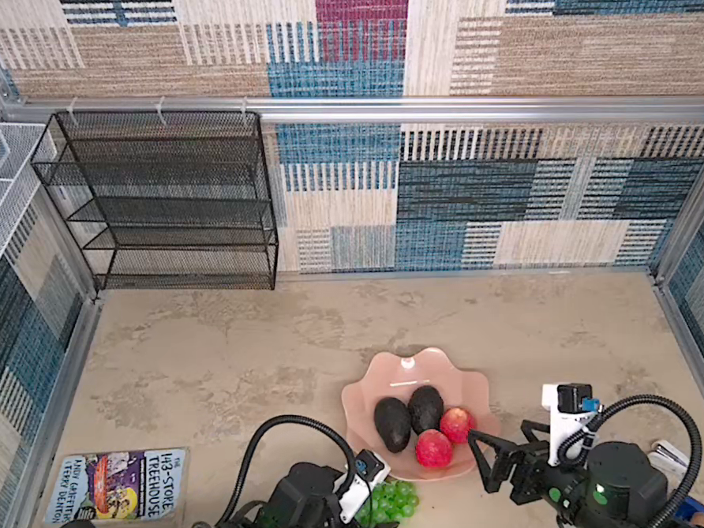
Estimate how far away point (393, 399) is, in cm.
99.1
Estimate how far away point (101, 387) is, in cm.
107.8
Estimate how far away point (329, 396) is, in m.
1.01
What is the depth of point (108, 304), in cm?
120.2
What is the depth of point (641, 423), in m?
1.01
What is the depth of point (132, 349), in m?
1.13
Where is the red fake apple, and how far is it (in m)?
(433, 450), 0.907 m
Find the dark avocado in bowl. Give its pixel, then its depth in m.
(426, 404), 0.970 m
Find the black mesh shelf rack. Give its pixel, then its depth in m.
(154, 200), 1.129 m
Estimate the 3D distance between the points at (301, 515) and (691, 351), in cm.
87.8
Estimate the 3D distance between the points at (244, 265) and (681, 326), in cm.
90.1
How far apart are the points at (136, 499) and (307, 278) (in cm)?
56.2
